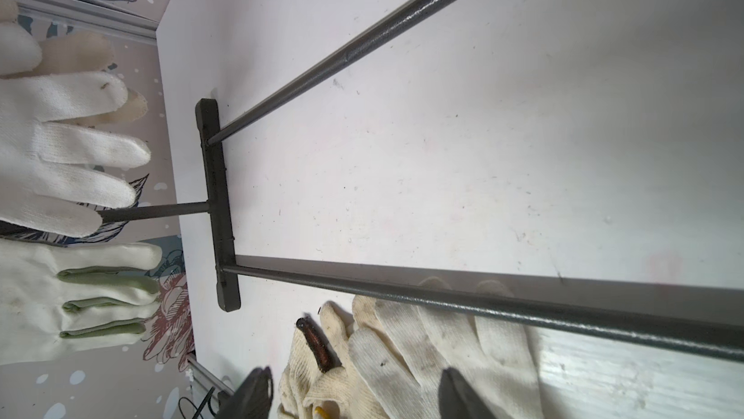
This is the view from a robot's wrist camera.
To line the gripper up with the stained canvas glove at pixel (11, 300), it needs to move 27.7 cm to the left.
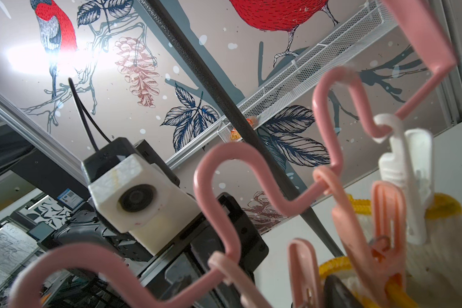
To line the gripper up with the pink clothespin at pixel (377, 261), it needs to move 5.2 cm to the right.
